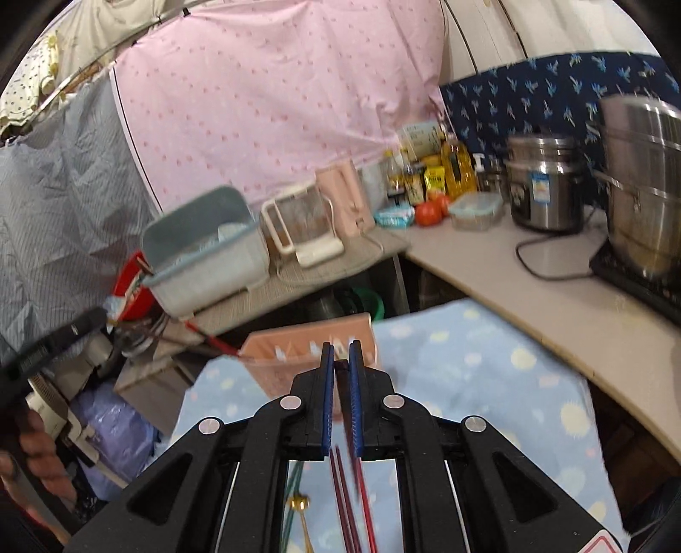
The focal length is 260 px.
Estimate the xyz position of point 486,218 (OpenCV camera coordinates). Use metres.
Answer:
(0.400, -0.190, 0.641)

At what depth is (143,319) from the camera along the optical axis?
72.7 centimetres

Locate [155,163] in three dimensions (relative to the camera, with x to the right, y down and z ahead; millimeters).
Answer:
(-669, -438, 693)

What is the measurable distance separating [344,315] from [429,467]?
0.842 meters

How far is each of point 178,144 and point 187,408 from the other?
32.89 inches

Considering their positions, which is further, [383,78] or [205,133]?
[383,78]

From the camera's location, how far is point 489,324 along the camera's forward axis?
43.6cm

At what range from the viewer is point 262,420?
0.066m

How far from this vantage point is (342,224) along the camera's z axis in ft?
2.777

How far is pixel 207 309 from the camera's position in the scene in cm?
73.4

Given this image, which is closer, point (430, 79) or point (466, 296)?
point (466, 296)

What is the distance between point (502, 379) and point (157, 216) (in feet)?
3.608

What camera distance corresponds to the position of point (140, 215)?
2.463 feet

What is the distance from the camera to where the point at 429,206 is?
2.608 ft

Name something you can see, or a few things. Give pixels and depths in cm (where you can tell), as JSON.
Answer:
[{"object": "blue cloth", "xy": [468, 360], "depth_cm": 38.6}, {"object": "basket", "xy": [297, 349], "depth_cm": 38.4}, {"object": "dark red chopstick", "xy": [342, 366]}]

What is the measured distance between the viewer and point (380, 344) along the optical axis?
49.2 cm

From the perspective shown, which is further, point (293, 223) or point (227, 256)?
point (293, 223)

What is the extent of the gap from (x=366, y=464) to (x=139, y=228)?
3.442ft
